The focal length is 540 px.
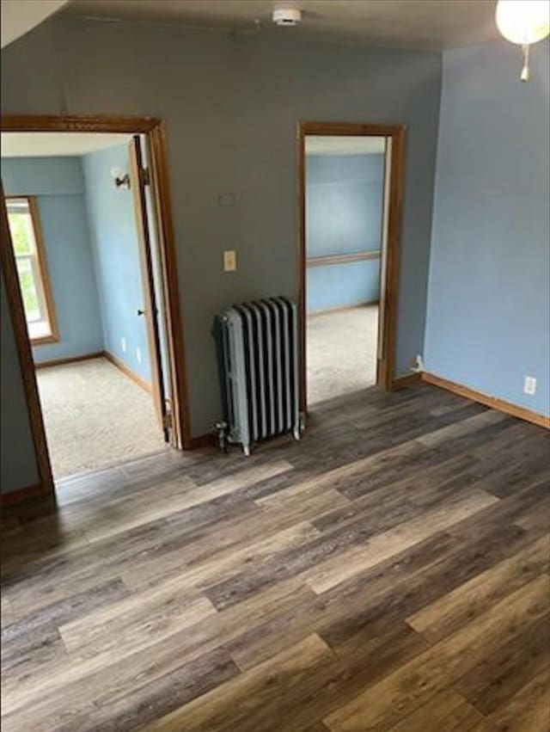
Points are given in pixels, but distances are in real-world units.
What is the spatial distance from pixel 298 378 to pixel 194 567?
1.53 m

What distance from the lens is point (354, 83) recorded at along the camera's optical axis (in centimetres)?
345

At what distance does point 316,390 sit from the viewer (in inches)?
179

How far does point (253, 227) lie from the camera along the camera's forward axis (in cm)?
334

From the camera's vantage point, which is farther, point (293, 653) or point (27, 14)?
point (293, 653)

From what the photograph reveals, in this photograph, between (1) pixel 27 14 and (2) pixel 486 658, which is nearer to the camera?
(1) pixel 27 14

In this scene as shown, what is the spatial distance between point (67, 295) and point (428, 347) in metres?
3.48

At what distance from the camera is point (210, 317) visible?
3371mm

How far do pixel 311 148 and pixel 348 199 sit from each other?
1355 mm

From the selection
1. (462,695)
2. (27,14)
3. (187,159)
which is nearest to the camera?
(27,14)

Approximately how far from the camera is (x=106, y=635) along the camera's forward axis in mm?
2166

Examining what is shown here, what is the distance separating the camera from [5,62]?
69 cm

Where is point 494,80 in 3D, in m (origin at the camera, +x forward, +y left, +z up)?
(3.54, -1.44, 1.87)

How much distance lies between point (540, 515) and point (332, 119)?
2620 mm

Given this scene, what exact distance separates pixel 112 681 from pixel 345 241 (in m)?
6.14

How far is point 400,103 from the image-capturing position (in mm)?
3703

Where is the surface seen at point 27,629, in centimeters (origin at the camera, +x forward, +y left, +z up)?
(219, 100, -106)

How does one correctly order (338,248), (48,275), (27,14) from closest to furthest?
(27,14), (48,275), (338,248)

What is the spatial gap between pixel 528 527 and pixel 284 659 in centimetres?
146

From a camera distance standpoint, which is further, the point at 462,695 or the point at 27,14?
the point at 462,695

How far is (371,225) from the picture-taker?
742 centimetres

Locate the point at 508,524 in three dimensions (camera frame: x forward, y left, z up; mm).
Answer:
(2764, -1191, -807)

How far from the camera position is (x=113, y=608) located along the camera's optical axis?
2.30 metres
